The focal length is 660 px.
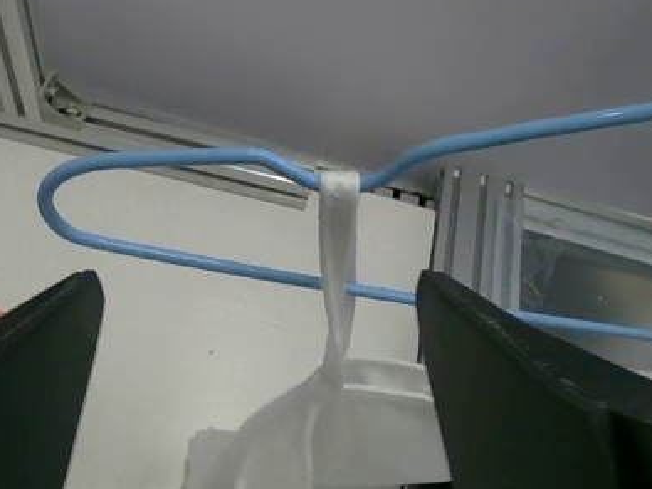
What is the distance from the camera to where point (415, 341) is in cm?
63.3

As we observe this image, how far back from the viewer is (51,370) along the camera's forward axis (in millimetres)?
117

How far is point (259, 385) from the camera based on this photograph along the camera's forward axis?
578 millimetres

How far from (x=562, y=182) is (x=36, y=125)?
0.55m

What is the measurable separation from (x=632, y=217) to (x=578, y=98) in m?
0.19

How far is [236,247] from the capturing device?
64.3 cm

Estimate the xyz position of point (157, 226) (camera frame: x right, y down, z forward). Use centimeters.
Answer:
(-16.7, -1.8, 63.9)

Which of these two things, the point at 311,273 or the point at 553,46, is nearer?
the point at 553,46

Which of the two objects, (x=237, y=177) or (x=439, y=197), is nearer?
(x=237, y=177)

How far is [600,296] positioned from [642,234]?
0.10 metres

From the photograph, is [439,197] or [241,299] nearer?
[241,299]

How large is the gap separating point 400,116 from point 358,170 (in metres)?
0.10

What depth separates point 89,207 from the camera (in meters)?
0.63

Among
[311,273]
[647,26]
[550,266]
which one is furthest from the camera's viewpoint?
[550,266]

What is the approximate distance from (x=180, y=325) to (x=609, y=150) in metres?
0.45

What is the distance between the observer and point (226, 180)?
26.19 inches

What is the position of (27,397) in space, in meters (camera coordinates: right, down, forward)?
(-0.049, 0.025, 0.106)

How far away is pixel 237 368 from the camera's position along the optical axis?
582mm

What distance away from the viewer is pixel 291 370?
59.2cm

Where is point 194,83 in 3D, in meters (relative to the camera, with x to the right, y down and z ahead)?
(-0.142, -0.174, 0.694)

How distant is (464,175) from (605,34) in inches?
8.83

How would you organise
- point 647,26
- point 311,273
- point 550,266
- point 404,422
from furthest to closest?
point 550,266 → point 311,273 → point 647,26 → point 404,422

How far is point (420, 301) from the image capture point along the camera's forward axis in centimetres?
15.6
